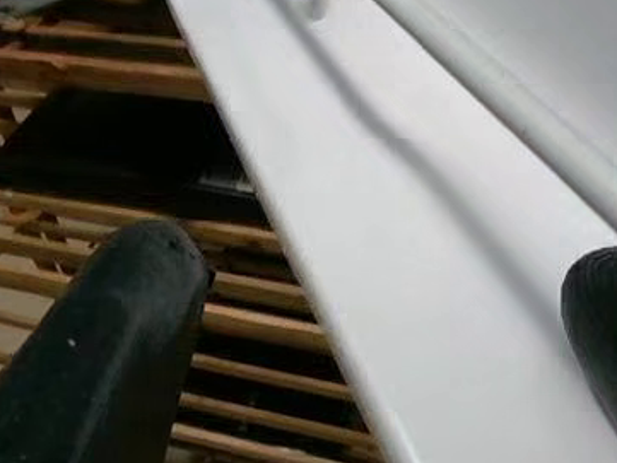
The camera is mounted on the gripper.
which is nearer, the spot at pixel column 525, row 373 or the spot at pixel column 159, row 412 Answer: spot at pixel column 159, row 412
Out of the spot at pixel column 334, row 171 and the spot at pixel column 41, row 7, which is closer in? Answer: spot at pixel column 334, row 171
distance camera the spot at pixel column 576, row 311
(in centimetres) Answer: 9.7
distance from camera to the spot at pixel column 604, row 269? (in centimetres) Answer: 9.1
